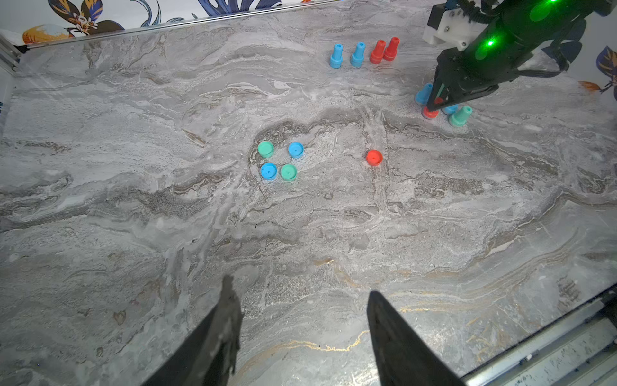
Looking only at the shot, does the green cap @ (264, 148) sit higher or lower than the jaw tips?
In the shot, the green cap @ (264, 148) appears higher than the jaw tips.

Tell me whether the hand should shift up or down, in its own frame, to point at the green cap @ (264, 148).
Move the gripper down.

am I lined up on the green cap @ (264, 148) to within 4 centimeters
Nope

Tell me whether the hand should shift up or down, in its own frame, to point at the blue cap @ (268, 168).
Go down.

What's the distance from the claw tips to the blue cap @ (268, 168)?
The blue cap @ (268, 168) is 26.6 centimeters away.

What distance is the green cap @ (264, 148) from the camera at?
36.1 centimeters, roughly.

